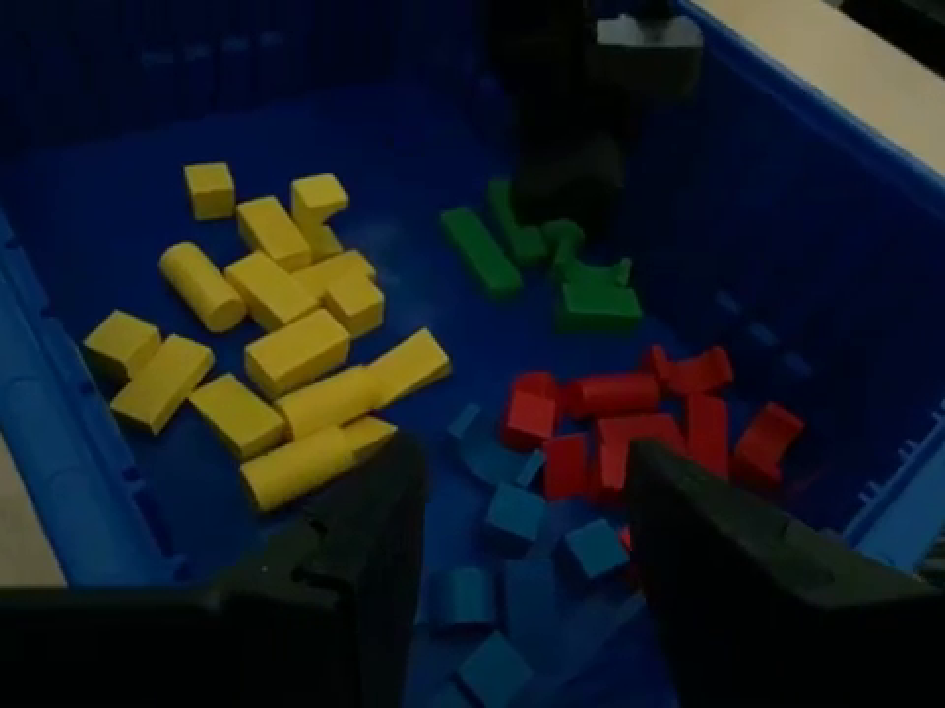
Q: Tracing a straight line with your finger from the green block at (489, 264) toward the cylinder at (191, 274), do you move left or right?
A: left
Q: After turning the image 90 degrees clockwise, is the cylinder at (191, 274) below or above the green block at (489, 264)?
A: above
